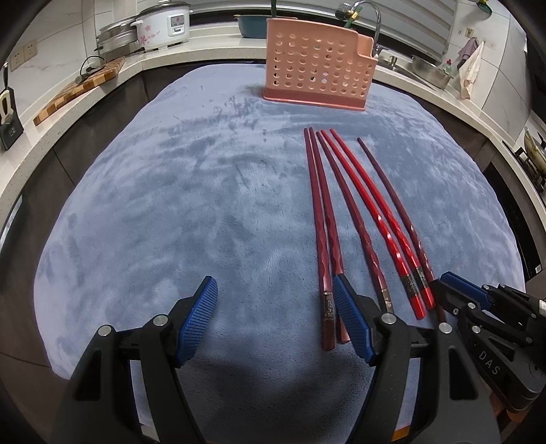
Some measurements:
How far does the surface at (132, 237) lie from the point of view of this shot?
5.7 inches
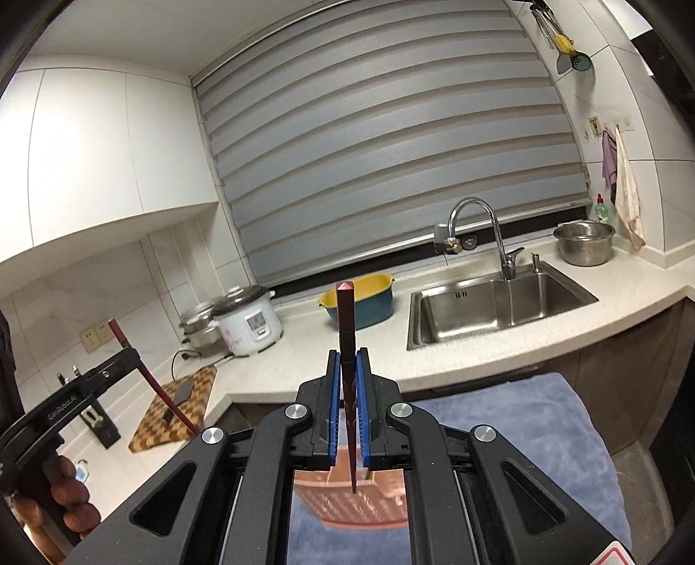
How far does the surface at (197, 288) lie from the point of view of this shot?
48.9 inches
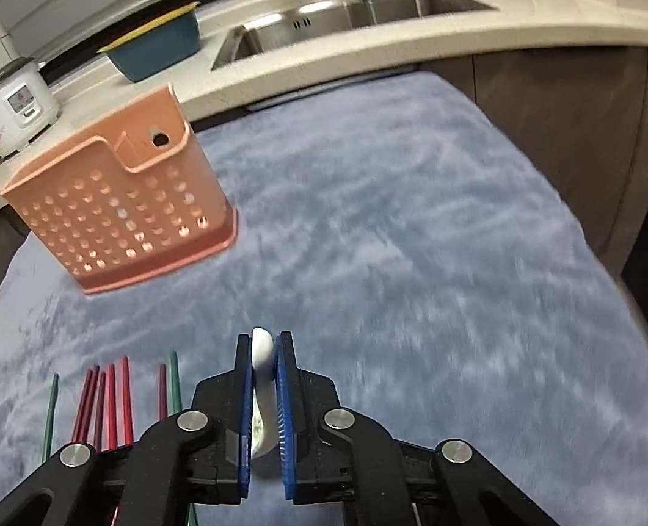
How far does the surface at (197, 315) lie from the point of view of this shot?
11.0 inches
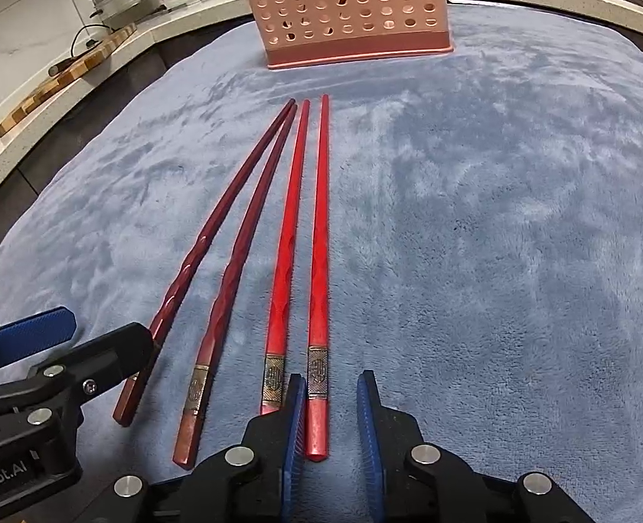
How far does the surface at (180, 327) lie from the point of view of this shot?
6.1 inches
